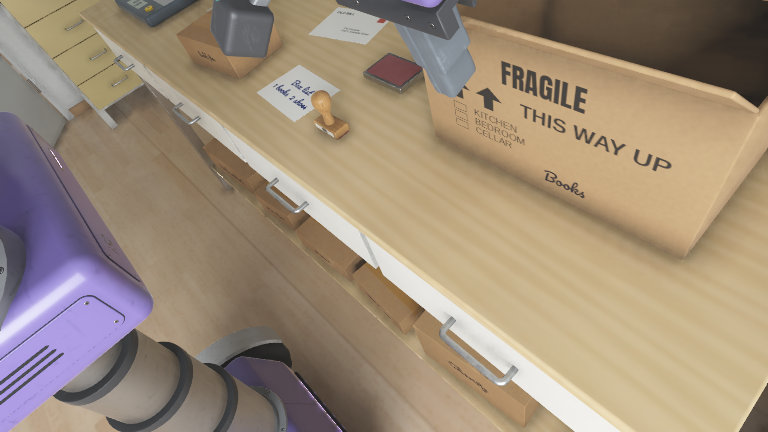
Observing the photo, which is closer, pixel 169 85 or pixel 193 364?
pixel 193 364

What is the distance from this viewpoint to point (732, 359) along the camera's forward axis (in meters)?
0.411

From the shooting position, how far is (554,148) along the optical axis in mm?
508

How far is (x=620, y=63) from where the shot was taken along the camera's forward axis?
260mm

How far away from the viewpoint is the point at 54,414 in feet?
5.043

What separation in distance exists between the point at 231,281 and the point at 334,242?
1.822ft

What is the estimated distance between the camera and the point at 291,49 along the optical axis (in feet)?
3.116

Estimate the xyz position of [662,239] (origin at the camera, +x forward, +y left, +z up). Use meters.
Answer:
(0.479, -0.299, -0.025)

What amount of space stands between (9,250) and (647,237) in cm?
60.7

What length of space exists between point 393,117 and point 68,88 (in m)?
2.836

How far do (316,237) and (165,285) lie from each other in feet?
2.518

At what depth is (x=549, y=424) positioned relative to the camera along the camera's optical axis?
3.389ft

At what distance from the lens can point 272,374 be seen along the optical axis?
3.664ft

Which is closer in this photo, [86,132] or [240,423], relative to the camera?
[240,423]

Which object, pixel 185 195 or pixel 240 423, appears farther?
pixel 185 195

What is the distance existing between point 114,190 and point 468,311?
89.45 inches

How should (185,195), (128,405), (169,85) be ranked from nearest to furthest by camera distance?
(128,405) < (169,85) < (185,195)

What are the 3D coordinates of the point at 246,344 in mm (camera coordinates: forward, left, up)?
(1157, 356, -333)

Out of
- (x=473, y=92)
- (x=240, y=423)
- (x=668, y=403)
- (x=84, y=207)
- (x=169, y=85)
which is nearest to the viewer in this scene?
(x=668, y=403)

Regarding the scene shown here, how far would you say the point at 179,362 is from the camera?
723mm

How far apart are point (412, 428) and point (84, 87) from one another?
2409 mm

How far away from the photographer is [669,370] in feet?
1.370

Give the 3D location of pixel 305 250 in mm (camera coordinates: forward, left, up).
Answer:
(1515, 266, -117)
